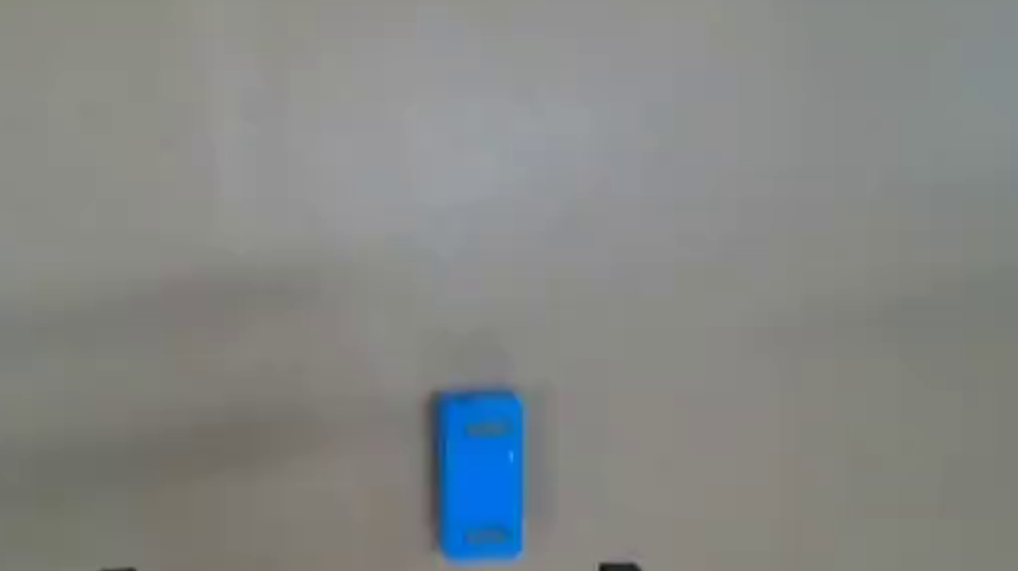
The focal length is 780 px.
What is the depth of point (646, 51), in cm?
50.8
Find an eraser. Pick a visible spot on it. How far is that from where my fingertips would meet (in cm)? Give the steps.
Where the fingertips would meet: at (376, 569), depth: about 15.6 cm
Eraser: at (477, 471), depth: about 49.7 cm
Ahead = object depth - fingertip depth = 49.7 - 15.6 = 34.1 cm
Right of the fingertips: about 4.6 cm
Down from the fingertips: about 5.7 cm
Total distance = sqrt(ahead^2 + right^2 + down^2) = sqrt(34.1^2 + 4.6^2 + 5.7^2) = 34.9 cm
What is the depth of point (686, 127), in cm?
51.6
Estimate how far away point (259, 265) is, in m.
0.501
